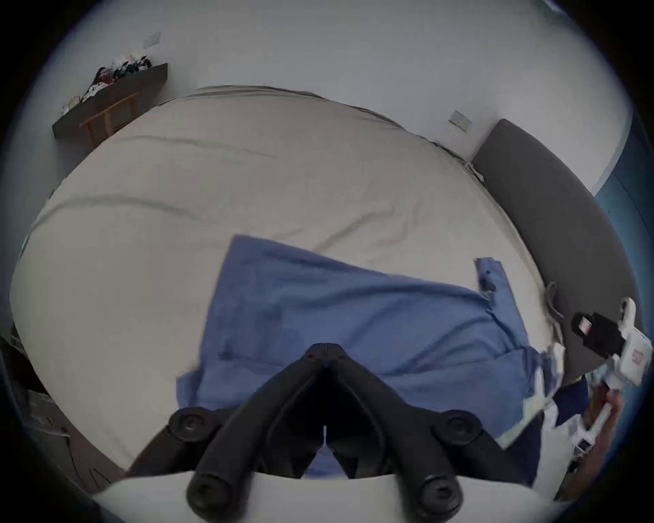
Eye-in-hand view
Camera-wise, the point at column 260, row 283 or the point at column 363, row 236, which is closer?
The point at column 260, row 283 is nearer the lens.
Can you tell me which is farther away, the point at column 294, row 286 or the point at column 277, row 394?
The more distant is the point at column 294, row 286.
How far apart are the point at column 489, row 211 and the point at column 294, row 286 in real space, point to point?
The distance is about 920 millimetres.
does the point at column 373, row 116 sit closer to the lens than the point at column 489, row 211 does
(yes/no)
No.
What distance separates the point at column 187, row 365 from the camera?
Close to 148 millimetres.
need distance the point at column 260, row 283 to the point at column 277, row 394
approx 168 millimetres
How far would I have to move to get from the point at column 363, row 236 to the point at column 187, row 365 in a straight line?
About 297 millimetres.
